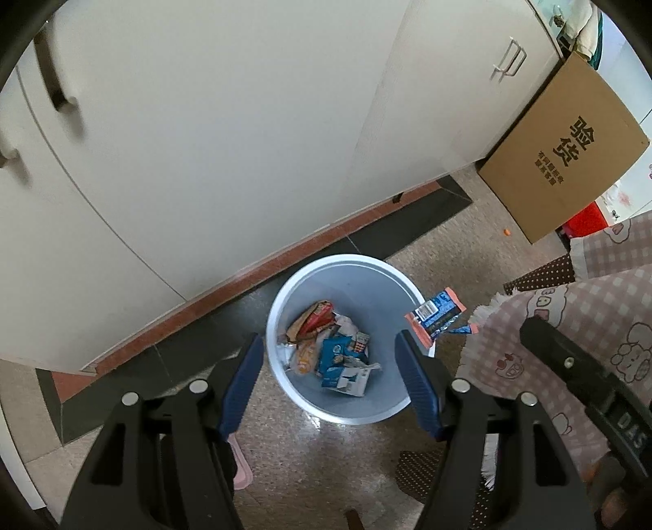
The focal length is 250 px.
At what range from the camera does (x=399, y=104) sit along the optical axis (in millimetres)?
323

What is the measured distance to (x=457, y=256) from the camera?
74.7cm

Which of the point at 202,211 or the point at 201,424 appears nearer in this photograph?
the point at 201,424

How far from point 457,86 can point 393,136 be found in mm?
184

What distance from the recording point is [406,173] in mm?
605

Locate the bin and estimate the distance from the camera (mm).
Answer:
[288,387], 288 mm

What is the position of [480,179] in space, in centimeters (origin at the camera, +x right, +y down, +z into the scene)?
(70.7, -43.1, 95.2)

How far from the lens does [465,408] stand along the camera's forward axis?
0.061 m

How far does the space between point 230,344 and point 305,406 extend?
320 millimetres

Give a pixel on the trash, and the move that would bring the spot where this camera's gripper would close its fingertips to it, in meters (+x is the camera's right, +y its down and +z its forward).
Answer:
(330, 350), offset (0.005, 0.125, 0.374)

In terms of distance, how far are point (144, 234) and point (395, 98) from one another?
0.402 metres

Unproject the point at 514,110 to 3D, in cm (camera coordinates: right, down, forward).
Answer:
(68.1, -59.4, 57.5)

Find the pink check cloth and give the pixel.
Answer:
(578,318)

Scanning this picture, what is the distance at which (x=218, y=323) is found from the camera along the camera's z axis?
547 millimetres

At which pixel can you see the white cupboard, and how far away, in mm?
(228,135), 220 mm

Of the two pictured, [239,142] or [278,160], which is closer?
[239,142]

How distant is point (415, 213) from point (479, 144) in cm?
39.3

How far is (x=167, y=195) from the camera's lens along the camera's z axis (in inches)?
9.17

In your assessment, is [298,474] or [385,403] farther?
[298,474]

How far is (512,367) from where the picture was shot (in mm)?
294

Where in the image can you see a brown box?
(566, 150)

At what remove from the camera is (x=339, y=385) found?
0.457 metres
